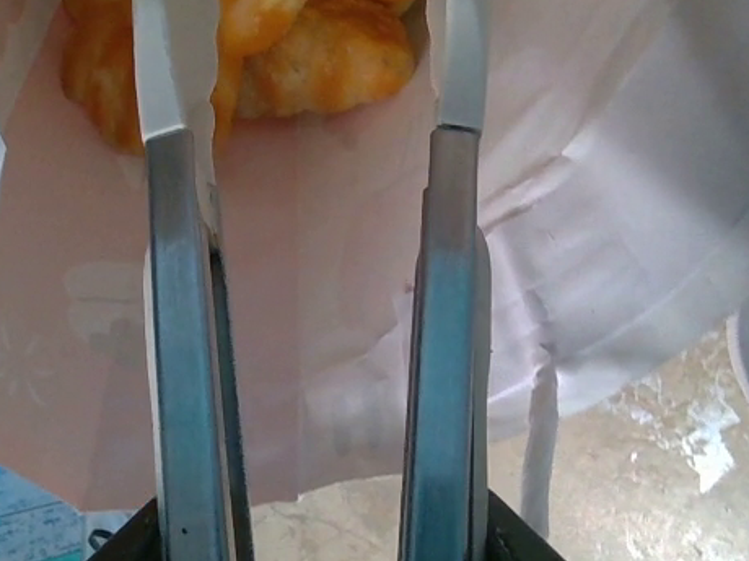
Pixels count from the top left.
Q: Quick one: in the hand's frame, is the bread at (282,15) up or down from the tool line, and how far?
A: 0.061 meters up
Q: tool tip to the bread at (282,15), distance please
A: roughly 0.160 meters
